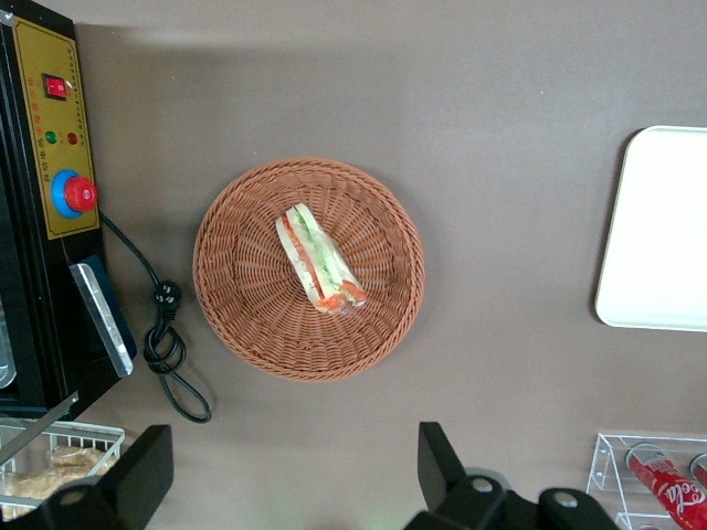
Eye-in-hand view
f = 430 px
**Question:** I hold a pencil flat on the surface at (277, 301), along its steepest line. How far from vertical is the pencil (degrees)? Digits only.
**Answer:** 88

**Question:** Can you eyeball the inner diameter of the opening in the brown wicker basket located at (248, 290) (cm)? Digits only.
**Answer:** 27

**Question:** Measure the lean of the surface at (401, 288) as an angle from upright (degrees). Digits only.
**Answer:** 41

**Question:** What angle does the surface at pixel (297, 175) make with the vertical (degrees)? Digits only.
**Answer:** 36

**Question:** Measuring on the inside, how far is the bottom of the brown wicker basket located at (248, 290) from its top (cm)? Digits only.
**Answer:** 4

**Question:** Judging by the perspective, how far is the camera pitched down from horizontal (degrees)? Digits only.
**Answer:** 76

